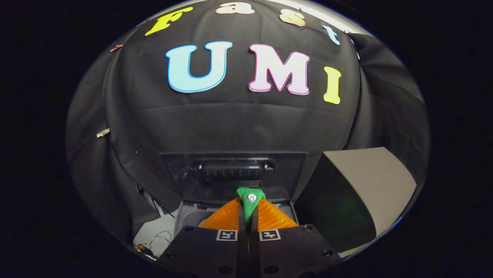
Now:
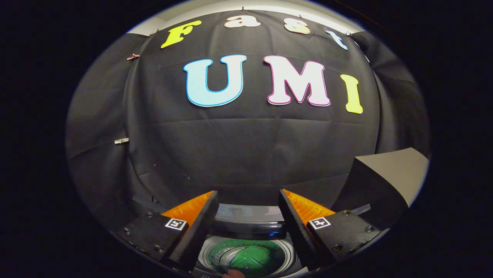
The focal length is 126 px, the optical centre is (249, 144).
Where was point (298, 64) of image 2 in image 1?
[283, 54]
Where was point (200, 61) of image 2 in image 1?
[183, 47]
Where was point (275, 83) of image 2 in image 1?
[258, 71]
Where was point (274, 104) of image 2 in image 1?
[254, 91]
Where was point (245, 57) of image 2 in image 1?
[231, 44]
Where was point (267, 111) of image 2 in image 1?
[247, 96]
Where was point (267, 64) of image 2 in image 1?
[252, 52]
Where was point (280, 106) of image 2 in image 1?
[260, 93]
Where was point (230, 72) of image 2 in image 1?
[214, 58]
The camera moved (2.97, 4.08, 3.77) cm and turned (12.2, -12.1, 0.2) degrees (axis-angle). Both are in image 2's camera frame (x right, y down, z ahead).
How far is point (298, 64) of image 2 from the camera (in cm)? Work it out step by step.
Same point in image 1: (283, 54)
Lens distortion: too large to triangulate
Depth ≈ 49.6 cm
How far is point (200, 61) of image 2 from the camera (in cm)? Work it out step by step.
Same point in image 1: (183, 47)
Lens distortion: too large to triangulate
Depth ≈ 47.2 cm
